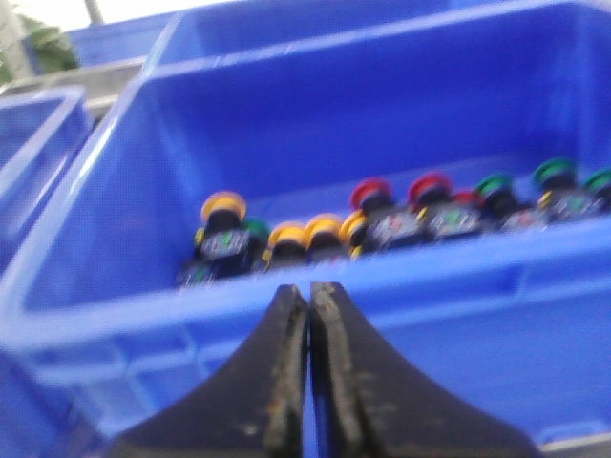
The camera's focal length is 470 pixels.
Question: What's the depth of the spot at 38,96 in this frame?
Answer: Approximately 43.3 centimeters.

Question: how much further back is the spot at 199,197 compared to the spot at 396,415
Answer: Approximately 43.3 centimeters.

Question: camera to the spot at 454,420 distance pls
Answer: Approximately 5.9 centimeters.

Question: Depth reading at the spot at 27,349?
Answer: Approximately 17.7 centimeters.

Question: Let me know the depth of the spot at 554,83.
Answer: Approximately 46.4 centimeters.

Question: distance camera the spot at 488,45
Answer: Approximately 43.9 centimeters.

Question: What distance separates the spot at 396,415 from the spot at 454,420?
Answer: Approximately 0.7 centimeters.

